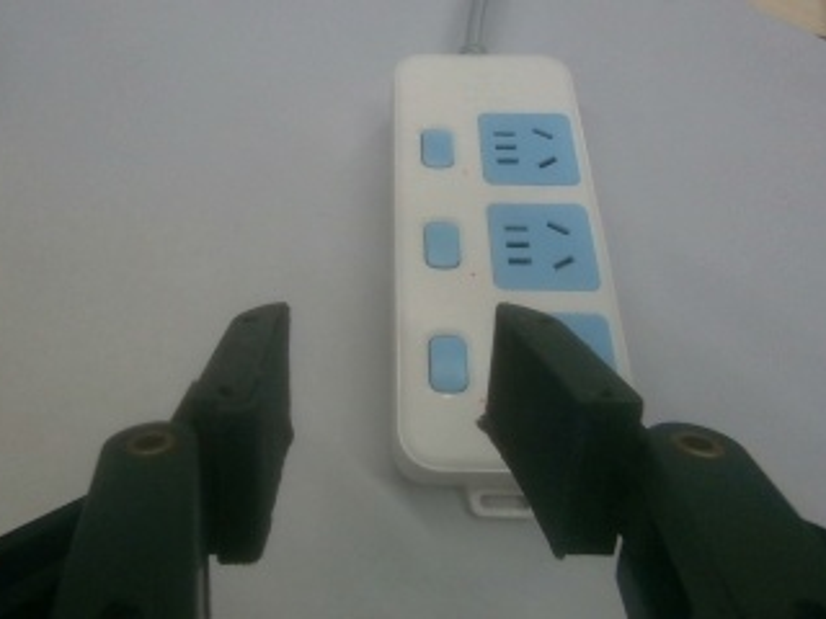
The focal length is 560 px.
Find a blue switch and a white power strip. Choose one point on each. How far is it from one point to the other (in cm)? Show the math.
Blue switch: pixel (447, 352), depth: about 17.2 cm
White power strip: pixel (502, 241), depth: about 18.9 cm
Gap in the image plane: about 4.2 cm
Depth gap = 18.9 - 17.2 = 1.7 cm
Straight-line distance = sqrt(gap in the image plane^2 + depth gap^2) = sqrt(4.2^2 + 1.7^2) = 4.5 cm
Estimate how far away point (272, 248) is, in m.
0.23
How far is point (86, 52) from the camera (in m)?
0.28
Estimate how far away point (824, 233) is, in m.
0.22
